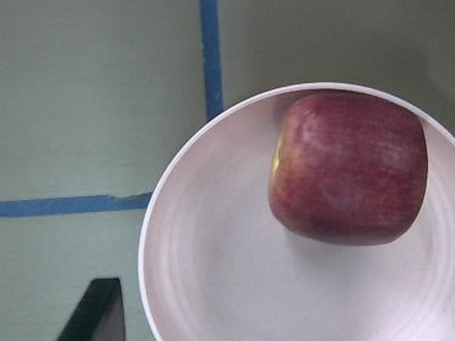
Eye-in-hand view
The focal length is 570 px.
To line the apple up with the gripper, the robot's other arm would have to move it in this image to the left.
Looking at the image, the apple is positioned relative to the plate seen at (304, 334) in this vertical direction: up.
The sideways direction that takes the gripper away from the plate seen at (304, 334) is left.
